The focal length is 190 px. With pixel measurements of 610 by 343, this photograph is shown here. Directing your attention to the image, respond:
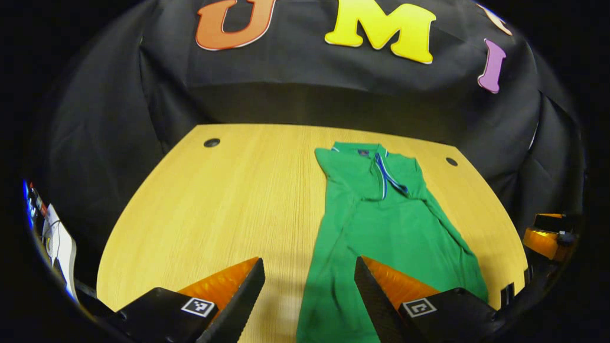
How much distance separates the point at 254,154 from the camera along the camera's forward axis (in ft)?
1.657

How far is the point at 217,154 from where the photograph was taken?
1.622ft

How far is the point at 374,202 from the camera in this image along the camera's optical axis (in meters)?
0.362

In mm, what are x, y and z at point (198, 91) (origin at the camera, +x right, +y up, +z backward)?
(-387, 335, -551)

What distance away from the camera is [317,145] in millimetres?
564

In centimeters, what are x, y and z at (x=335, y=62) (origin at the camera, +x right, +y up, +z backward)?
(8.6, 37.9, -48.2)

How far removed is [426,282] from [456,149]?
0.721 meters

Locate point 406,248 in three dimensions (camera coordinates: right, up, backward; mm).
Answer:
(178, -150, -270)

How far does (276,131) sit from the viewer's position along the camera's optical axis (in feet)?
2.049

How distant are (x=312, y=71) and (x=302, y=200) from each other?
44.2cm

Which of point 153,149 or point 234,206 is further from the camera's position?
point 153,149

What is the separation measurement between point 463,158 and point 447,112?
0.762ft

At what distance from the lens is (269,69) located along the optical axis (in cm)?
50.9

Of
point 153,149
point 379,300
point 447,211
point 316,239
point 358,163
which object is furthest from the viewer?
point 153,149

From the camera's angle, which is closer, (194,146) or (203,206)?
(203,206)

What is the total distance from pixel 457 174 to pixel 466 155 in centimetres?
23.2

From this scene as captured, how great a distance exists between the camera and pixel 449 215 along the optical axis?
332 millimetres

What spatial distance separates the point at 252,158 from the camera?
488 millimetres

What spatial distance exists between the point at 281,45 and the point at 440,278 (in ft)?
2.482

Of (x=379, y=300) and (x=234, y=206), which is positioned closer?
(x=379, y=300)

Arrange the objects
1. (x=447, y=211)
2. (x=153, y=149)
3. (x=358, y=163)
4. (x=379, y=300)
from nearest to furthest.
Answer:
(x=379, y=300)
(x=447, y=211)
(x=358, y=163)
(x=153, y=149)

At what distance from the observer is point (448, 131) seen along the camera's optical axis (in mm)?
594

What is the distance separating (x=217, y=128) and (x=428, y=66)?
777 mm
